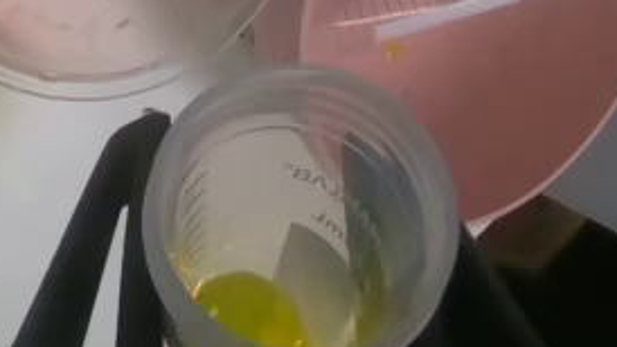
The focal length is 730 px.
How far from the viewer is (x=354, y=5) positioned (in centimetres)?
25.6

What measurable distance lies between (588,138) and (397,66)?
74 mm

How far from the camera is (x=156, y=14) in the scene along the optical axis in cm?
24.2

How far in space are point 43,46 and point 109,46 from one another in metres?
0.022

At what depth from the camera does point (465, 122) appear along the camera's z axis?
0.965 ft

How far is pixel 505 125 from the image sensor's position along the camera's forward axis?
0.289 meters

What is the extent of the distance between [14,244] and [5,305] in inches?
1.00

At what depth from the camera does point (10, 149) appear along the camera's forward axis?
9.07 inches

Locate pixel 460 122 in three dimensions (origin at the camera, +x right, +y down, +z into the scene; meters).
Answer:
(0.057, -0.020, 0.295)

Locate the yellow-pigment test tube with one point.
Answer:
[293, 251]

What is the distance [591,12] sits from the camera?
28.3 centimetres

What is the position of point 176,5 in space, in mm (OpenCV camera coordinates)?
(-45, -57, 245)

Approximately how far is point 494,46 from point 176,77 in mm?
126

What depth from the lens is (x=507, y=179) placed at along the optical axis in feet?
0.906

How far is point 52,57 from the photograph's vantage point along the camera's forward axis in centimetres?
22.6
